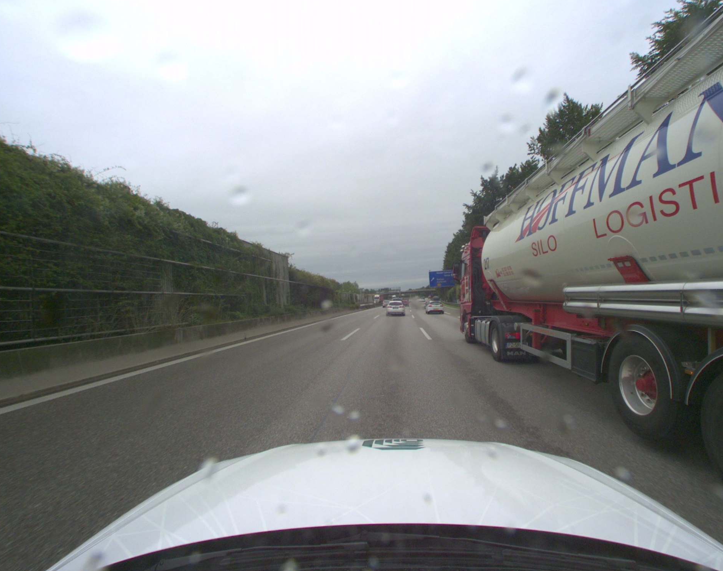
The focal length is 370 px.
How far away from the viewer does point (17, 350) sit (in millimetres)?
6770

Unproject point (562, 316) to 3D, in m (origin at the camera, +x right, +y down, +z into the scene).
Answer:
(3.52, 0.54, 6.21)

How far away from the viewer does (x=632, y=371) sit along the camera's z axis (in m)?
3.62

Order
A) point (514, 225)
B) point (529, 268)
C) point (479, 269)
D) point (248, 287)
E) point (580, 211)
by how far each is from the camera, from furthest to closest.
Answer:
point (248, 287), point (479, 269), point (514, 225), point (529, 268), point (580, 211)

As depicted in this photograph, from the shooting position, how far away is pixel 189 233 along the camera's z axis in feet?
44.5

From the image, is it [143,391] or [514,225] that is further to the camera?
[514,225]

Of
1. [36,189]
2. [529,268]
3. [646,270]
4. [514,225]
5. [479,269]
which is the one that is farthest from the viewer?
[479,269]

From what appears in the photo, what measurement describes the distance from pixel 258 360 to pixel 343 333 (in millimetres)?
7799

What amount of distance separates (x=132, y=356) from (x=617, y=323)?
10.1m

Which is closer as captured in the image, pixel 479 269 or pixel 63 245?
pixel 63 245

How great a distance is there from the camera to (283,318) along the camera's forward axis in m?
21.2

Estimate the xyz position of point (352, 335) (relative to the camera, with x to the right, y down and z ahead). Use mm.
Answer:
(-311, 2180, 16084)

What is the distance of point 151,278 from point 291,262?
16139 mm

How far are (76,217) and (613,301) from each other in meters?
10.4

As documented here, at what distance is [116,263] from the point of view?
10.2 metres

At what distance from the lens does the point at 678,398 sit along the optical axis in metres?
2.98

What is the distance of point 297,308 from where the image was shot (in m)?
26.2

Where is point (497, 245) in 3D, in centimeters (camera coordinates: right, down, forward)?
(316, -90, 838)

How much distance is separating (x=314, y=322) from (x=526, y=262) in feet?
68.5

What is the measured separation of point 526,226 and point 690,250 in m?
3.79

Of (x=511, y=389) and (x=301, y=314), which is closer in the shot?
(x=511, y=389)

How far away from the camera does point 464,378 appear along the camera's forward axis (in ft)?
22.6

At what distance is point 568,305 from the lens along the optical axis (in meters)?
6.16
